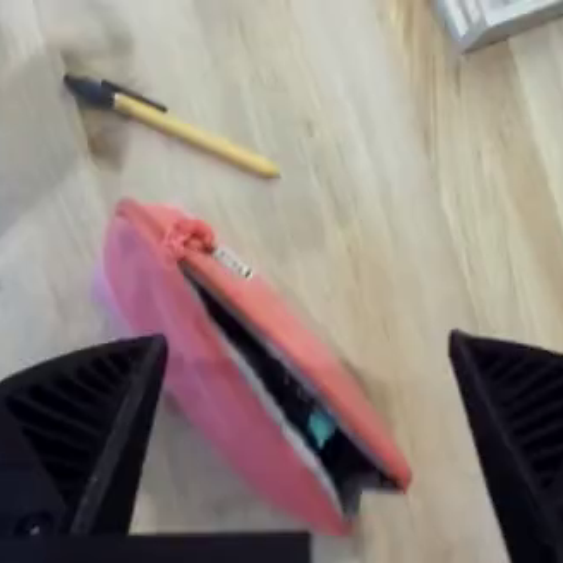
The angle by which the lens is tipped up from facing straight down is 13°.
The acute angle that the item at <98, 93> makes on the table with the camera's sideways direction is 20°.
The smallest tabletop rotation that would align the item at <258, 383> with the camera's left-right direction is 46°.
